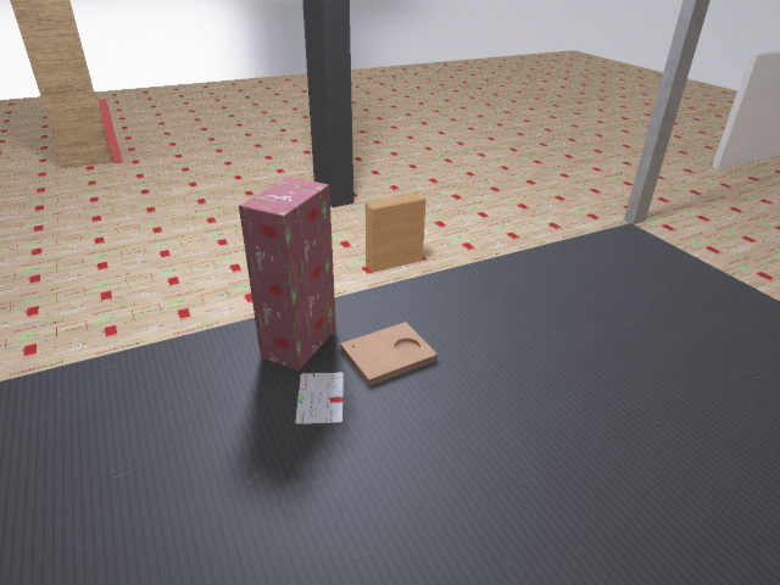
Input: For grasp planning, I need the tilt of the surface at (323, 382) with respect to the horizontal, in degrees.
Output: 0 deg.
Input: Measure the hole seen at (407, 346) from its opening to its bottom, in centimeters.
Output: 0.6 centimetres.
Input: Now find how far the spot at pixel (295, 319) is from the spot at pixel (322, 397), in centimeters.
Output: 10.0 centimetres.
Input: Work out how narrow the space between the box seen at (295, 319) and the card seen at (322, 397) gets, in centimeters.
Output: 0.8 centimetres.
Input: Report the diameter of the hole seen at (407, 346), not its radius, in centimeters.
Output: 3.5 centimetres.
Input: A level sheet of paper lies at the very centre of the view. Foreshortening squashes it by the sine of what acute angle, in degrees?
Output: 33 deg.
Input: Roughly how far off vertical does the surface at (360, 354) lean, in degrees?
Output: 89 deg.
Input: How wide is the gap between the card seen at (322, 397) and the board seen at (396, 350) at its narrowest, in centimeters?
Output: 1.8 centimetres.
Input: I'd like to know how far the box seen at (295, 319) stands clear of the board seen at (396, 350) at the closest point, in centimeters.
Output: 2.7 centimetres.
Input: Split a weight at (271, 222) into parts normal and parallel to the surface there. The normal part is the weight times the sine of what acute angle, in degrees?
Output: 0 deg.
